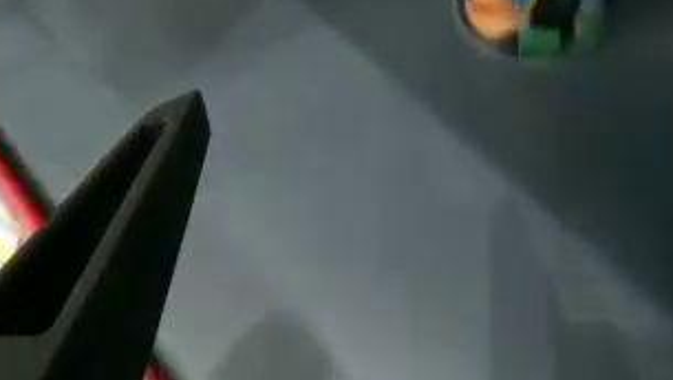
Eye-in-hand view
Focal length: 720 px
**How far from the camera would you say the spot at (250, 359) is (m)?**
Estimated at 0.286 m.

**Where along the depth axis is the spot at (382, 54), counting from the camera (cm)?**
Roughly 32.0 cm from the viewpoint.

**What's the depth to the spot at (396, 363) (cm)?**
Around 26.9 cm.

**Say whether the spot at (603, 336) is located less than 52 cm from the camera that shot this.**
Yes.

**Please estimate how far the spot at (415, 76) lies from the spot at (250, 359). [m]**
The distance is about 0.134 m.

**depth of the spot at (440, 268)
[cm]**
It's roughly 27.7 cm from the lens.

